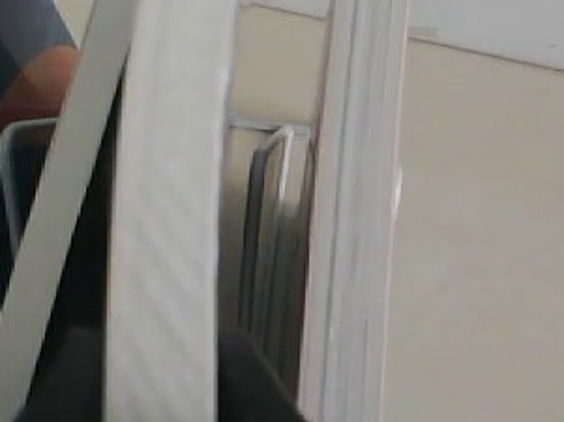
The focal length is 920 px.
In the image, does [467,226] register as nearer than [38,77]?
No

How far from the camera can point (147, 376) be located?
0.292ft

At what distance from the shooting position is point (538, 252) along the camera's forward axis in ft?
1.35

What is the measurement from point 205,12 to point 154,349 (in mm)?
35

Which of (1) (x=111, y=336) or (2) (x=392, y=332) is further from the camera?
(2) (x=392, y=332)

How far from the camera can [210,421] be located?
0.295 feet

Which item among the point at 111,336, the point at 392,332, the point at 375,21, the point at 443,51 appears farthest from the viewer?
the point at 443,51

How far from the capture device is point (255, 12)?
1.504 feet

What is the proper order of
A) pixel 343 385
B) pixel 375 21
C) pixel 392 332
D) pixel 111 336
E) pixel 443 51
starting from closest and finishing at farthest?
pixel 111 336, pixel 343 385, pixel 375 21, pixel 392 332, pixel 443 51

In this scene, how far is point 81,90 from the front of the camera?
7.73 inches

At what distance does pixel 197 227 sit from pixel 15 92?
0.20 m

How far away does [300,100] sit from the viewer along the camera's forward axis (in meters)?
0.44

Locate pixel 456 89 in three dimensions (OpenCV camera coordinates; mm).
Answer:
(80, -57, 439)

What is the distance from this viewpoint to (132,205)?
9.2cm

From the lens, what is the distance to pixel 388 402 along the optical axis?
0.39 m

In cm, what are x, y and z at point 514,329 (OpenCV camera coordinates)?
(9.4, 4.8, 40.1)

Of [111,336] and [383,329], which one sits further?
[383,329]

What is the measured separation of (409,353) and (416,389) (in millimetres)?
14

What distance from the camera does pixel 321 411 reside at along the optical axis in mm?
177

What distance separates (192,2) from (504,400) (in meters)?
0.33

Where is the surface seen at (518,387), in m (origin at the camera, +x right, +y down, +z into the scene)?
(0.093, 0.070, 0.392)

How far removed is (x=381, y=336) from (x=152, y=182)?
0.326 feet
